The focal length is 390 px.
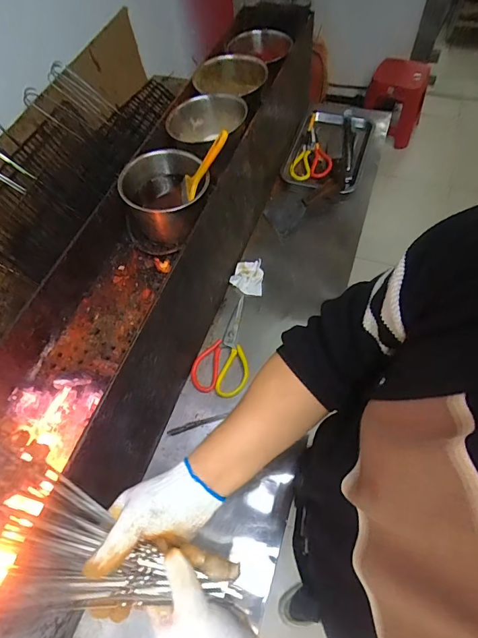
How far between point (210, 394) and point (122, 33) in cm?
125.0

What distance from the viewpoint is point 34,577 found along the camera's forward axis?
0.397m

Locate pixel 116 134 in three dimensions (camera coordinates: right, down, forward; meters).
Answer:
(-0.311, -0.466, 0.985)

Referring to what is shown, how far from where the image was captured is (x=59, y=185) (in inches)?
35.69

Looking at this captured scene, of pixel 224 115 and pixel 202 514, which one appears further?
pixel 224 115

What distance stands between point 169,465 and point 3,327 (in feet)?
1.558

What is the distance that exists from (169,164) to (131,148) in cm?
35.3

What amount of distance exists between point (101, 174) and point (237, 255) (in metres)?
0.461

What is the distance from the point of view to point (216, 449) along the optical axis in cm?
42.7

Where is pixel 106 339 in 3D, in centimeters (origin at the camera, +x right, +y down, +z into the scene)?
(-22.1, 3.4, 64.9)

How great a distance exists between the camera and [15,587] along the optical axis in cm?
39.1

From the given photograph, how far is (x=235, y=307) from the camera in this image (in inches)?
33.00

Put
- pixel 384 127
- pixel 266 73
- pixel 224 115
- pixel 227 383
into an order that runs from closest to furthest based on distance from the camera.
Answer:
pixel 227 383
pixel 224 115
pixel 266 73
pixel 384 127

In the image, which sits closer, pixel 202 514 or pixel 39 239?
pixel 202 514

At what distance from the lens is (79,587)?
39.2 cm

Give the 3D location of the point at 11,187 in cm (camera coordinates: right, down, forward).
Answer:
(-48.8, -28.3, 83.6)

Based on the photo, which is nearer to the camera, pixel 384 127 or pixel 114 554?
pixel 114 554

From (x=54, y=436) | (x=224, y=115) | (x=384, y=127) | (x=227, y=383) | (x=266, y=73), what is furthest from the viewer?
(x=384, y=127)

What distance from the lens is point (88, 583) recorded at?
39.4cm

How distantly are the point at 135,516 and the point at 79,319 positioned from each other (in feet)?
1.248

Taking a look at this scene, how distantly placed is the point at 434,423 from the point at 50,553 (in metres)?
0.405

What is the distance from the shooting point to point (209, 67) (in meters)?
0.900

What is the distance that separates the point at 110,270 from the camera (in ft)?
2.365
